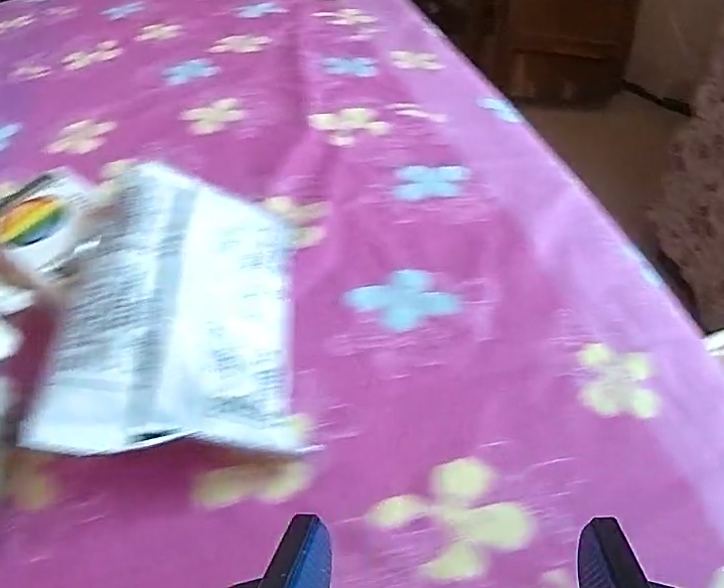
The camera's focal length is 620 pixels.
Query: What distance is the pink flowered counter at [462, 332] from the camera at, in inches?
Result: about 9.9 inches
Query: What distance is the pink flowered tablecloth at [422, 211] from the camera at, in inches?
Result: about 12.1 inches
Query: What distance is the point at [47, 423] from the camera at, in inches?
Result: about 6.3 inches
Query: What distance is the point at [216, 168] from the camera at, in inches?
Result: about 12.6 inches
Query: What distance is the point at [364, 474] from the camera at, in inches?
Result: about 7.9 inches
